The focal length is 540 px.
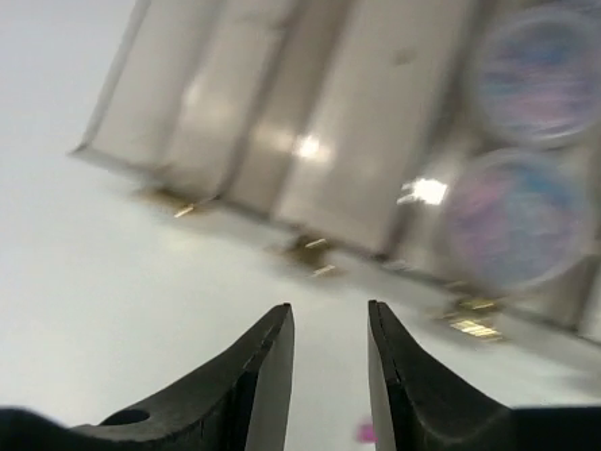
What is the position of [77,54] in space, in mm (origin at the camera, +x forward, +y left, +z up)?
(357, 141, 109)

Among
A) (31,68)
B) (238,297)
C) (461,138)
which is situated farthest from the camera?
(31,68)

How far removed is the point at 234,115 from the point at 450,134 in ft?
0.407

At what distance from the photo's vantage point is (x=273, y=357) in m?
0.110

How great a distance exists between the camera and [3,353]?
1.103ft

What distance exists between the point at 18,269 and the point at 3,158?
2.91 inches

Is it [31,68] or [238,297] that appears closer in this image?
[238,297]

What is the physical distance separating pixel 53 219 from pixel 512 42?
0.280 metres

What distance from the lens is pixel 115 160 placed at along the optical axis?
336 millimetres

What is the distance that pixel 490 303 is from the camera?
0.215 metres

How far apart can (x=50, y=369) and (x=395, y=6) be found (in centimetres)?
28.9

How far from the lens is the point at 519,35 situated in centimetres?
22.7

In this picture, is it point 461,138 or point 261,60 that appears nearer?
point 461,138

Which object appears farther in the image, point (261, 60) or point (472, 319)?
point (261, 60)

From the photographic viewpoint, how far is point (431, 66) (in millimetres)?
286

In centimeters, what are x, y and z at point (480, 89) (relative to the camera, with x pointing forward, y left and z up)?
(22.6, -7.7, 5.8)

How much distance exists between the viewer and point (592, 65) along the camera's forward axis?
214mm

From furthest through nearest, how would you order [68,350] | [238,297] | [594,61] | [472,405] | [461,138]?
1. [68,350]
2. [238,297]
3. [461,138]
4. [594,61]
5. [472,405]

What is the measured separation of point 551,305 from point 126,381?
0.769 ft

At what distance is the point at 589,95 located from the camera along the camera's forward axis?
0.700 feet

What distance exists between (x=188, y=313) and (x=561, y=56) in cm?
22.9

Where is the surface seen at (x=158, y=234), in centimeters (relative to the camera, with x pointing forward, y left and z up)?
(31.9, 8.2, -0.5)

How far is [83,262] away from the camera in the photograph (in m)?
0.330
